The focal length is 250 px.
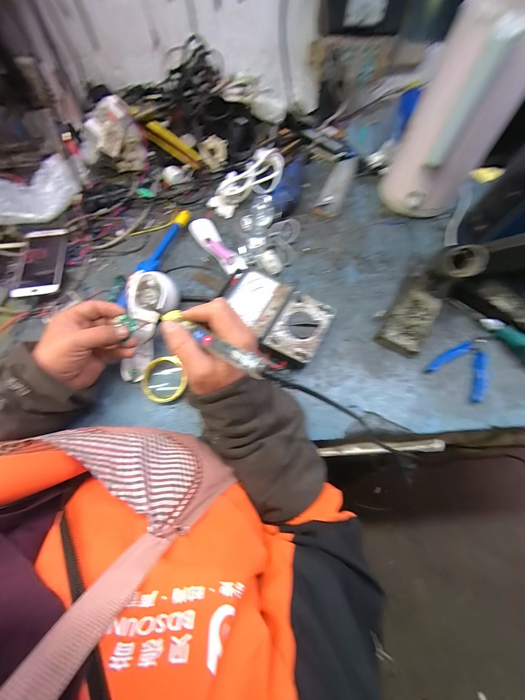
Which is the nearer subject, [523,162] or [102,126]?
[523,162]

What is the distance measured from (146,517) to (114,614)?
56mm

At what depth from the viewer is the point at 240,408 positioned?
275mm

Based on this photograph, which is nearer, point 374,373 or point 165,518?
point 165,518

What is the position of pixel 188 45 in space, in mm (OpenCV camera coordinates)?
(-138, -571, 474)

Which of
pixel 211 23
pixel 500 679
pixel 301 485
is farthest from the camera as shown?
pixel 500 679

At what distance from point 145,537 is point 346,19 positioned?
83.3cm

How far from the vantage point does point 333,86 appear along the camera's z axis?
0.536 m

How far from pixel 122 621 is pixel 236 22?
2.787 feet

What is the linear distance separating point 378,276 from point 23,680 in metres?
0.568

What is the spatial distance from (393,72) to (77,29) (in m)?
0.647

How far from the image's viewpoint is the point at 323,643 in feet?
0.535

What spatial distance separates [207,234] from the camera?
51.7cm

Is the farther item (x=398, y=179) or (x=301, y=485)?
(x=398, y=179)

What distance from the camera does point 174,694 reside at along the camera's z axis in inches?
4.35

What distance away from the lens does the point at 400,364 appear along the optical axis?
0.409 m

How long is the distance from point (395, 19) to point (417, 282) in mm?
506

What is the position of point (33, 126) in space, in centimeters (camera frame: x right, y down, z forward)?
(-48.6, -47.6, 53.9)

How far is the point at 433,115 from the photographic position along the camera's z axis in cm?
42.8

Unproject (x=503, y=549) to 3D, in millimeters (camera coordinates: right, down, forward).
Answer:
(905, 750, 951)

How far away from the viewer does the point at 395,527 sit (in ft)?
3.235

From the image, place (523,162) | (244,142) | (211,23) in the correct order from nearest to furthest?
1. (523,162)
2. (211,23)
3. (244,142)

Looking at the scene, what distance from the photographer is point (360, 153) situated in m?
0.600
